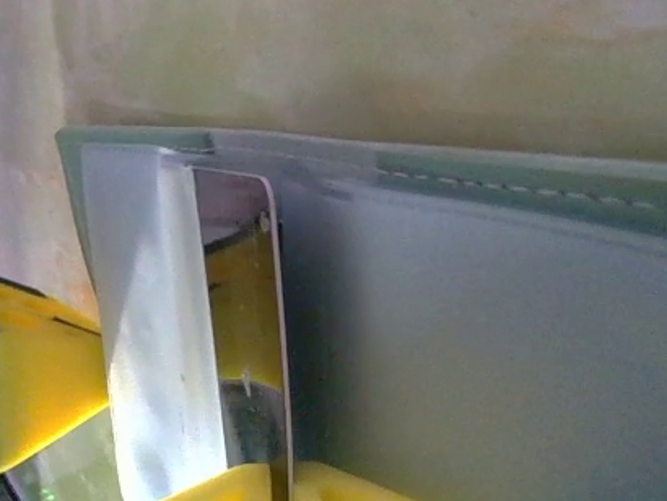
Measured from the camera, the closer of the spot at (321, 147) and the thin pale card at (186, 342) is the spot at (321, 147).
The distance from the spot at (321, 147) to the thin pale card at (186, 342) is 47 mm.
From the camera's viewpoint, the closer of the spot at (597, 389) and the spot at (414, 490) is the spot at (597, 389).
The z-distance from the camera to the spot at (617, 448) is 70 mm.
